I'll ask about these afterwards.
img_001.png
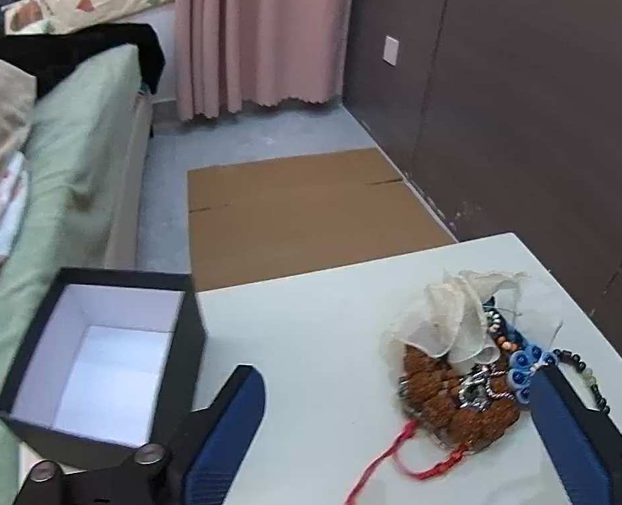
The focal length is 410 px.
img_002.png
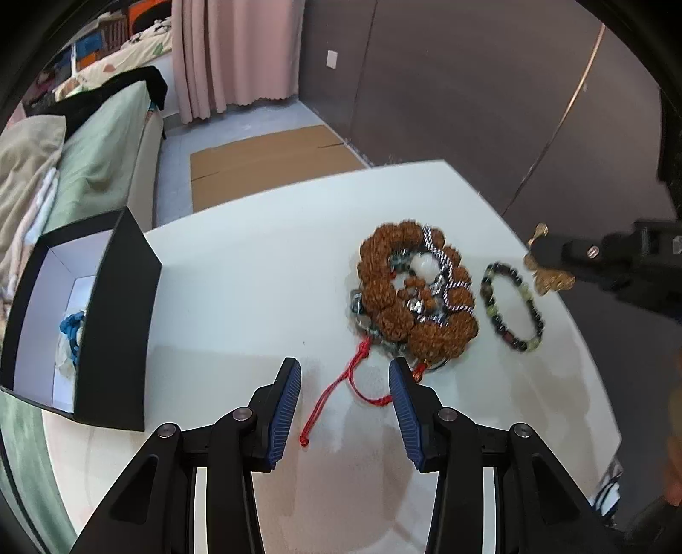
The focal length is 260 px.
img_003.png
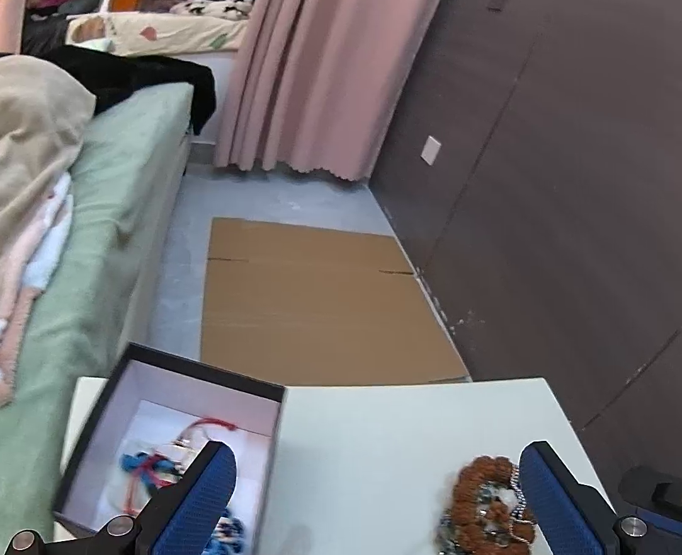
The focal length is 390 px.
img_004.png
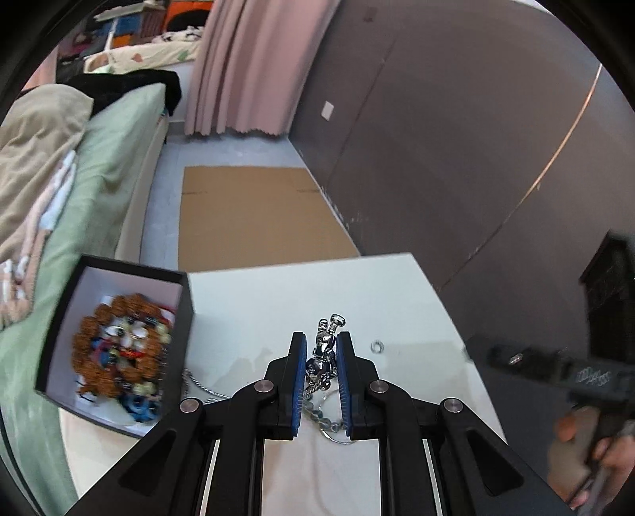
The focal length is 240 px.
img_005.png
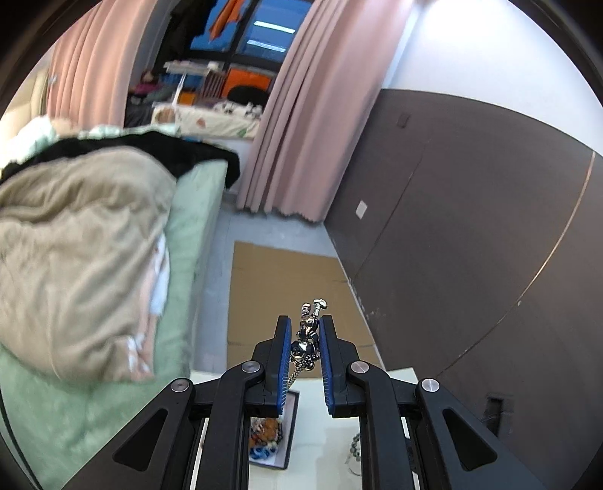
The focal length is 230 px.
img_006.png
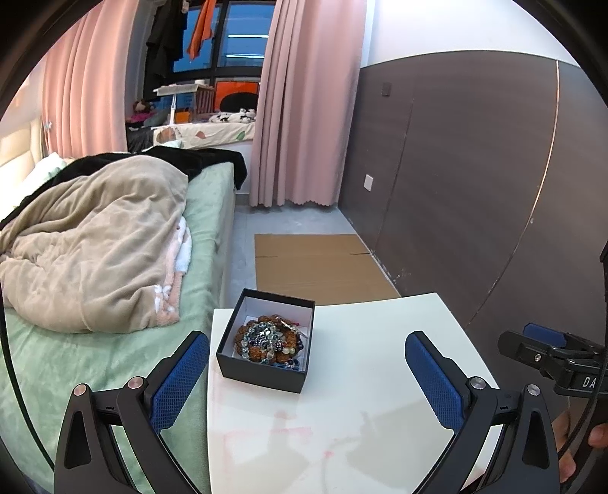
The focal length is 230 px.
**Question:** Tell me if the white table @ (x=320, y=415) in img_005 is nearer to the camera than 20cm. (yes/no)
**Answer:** No

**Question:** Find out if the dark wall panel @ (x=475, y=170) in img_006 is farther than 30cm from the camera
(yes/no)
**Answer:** Yes

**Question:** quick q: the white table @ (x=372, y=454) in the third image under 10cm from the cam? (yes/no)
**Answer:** No

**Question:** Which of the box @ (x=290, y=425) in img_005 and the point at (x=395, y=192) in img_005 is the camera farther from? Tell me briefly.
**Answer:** The point at (x=395, y=192) in img_005 lies farther out.

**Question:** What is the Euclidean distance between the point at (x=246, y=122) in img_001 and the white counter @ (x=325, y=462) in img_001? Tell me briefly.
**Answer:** They're about 158.2cm apart.

